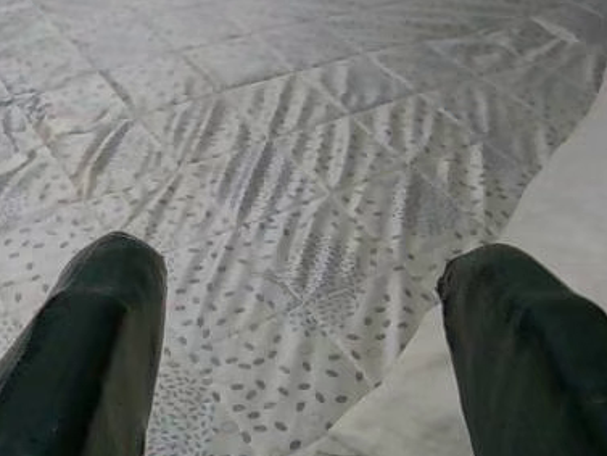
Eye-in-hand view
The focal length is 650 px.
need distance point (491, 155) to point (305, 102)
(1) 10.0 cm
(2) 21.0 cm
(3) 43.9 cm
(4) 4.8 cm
2
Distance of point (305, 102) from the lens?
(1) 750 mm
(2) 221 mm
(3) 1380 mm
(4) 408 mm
1
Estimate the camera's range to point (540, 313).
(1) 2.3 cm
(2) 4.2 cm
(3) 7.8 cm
3
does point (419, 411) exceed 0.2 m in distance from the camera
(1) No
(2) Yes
2
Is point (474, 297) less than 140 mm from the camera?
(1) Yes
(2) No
1
